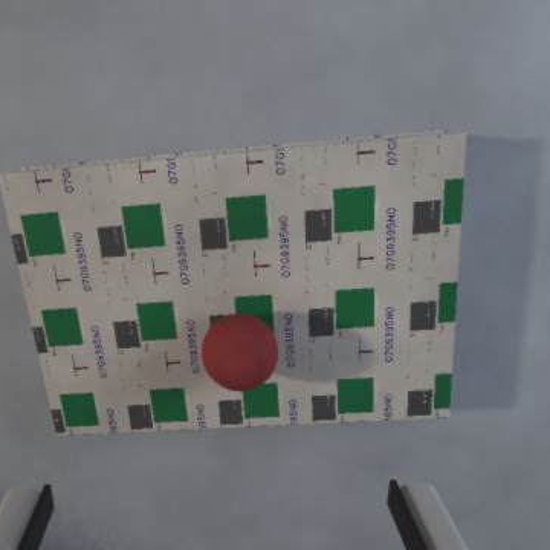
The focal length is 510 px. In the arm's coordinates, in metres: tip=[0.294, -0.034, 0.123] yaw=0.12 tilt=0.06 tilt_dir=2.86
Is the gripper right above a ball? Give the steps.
Ball: at (239, 352)
Going straight down, the gripper lands at: (228, 362)
Gap right in the image ≈ 0.005 m
Gap up in the image ≈ 0.004 m
Image right, in the arm's axes = (cos(yaw), sin(yaw)) = (cos(0.12), sin(0.12)) = (0.993, 0.120)
Image up, in the arm's axes = (-sin(yaw), cos(yaw)) = (-0.120, 0.993)
Move = gap right × image right + gap up × image up = 0.005 × (0.993, 0.120) + 0.004 × (-0.120, 0.993) = (0.004, 0.005) m
New position = tip + move = (0.294, -0.034) + (0.004, 0.005) = (0.298, -0.029) m
Length of the move = √(0.004² + 0.005²) = 0.006 m
Lined up (within 0.02 m)? 0.006 < 0.02, so yes
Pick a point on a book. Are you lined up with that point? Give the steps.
Book: at (254, 249)
Going straight down, the gripper lands at: (228, 362)
Gap right in the image ≈ 0.012 m
Gap up in the image ≈ 0.045 m
Image right, in the arm's axes = (cos(yaw), sin(yaw)) = (cos(0.12), sin(0.12)) = (0.993, 0.120)
Image up, in the arm's axes = (-sin(yaw), cos(yaw)) = (-0.120, 0.993)
Move = gap right × image right + gap up × image up = 0.012 × (0.993, 0.120) + 0.045 × (-0.120, 0.993) = (0.007, 0.046) m
New position = tip + move = (0.294, -0.034) + (0.007, 0.046) = (0.301, 0.012) m
Length of the move = √(0.007² + 0.046²) = 0.047 m
Lined up (within 0.02 m)? 0.047 ≥ 0.02, so no
